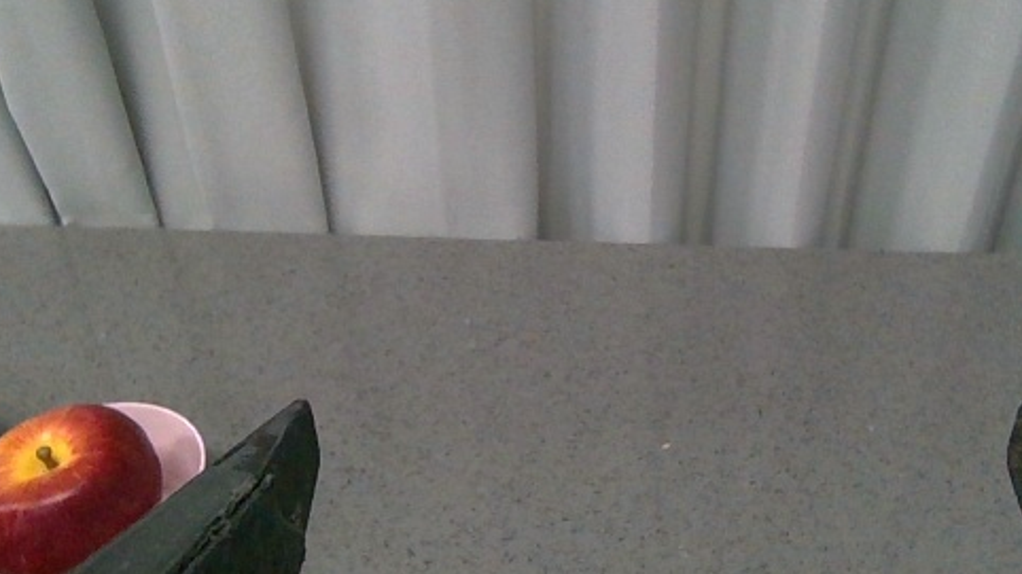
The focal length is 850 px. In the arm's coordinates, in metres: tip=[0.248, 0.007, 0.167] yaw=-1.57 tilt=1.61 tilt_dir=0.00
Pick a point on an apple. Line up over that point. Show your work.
Apple: pixel (71, 477)
Going straight down, the gripper lands: below the image
Gap right in the image ≈ -0.236 m
Gap up in the image ≈ 0.199 m
Image right, in the arm's axes = (cos(yaw), sin(yaw)) = (cos(-1.57), sin(-1.57)) = (0.001, -1.000)
Image up, in the arm's axes = (-sin(yaw), cos(yaw)) = (1.000, 0.001)
Move = gap right · image right + gap up · image up = -0.236 · (0.001, -1.000) + 0.199 · (1.000, 0.001) = (0.199, 0.236) m
Target = tip + move = (0.248, 0.007) + (0.199, 0.236) = (0.447, 0.243) m
Length of the move = √(0.199² + 0.236²) = 0.309 m
Lined up before moving (within 0.02 m)? 0.309 ≥ 0.02, so no
